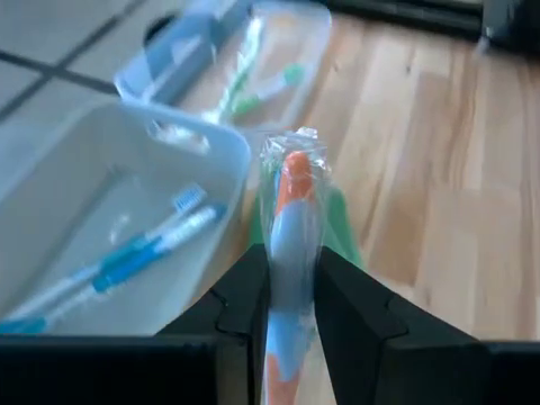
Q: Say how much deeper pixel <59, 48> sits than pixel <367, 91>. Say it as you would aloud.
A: one hundred fifty-six centimetres
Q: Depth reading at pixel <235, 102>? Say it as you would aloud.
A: thirty-seven centimetres
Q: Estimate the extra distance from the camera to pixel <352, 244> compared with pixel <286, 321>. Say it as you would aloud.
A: twenty centimetres
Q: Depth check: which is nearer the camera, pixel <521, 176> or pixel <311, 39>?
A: pixel <521, 176>
